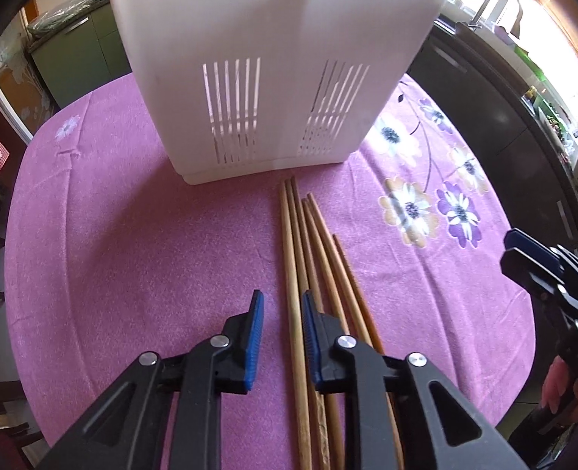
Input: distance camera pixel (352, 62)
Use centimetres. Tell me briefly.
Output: Pixel (352, 62) appears at a camera distance of 8.5 cm.
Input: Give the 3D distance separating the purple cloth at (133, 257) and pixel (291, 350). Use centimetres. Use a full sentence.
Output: In the real scene, the purple cloth at (133, 257) and pixel (291, 350) are separated by 12.2 cm, point to point.
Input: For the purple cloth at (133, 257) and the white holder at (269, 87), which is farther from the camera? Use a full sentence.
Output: Looking at the purple cloth at (133, 257) and the white holder at (269, 87), the one further back is the purple cloth.
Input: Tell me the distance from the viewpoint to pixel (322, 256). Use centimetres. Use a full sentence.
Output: Judging by eye, pixel (322, 256) is 15.0 cm from the camera.
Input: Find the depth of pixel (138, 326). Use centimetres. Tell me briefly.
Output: The camera sees pixel (138, 326) at a depth of 11.9 cm.
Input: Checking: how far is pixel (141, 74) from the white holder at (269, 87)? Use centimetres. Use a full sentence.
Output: The vector from pixel (141, 74) to the white holder at (269, 87) has a length of 5.8 cm.
